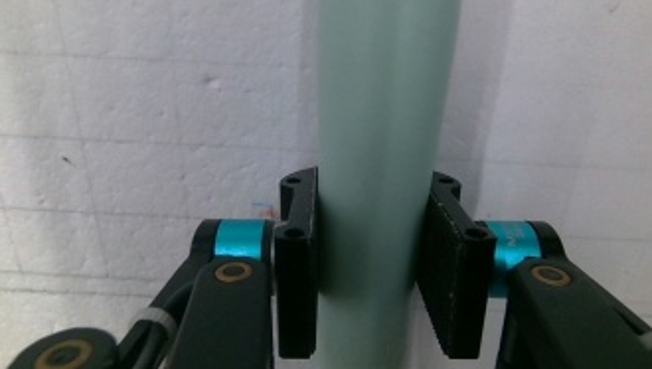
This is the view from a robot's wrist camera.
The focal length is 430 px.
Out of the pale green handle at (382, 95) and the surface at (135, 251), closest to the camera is the pale green handle at (382, 95).
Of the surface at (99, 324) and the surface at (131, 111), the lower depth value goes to the surface at (131, 111).
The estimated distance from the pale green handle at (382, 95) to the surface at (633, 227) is 0.084 meters.
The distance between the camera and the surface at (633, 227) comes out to 0.110 meters.
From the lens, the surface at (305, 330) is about 0.074 meters away.
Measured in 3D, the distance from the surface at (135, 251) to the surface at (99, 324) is 0.028 meters.
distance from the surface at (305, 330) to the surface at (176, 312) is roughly 0.022 meters
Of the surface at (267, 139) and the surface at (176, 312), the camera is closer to the surface at (176, 312).
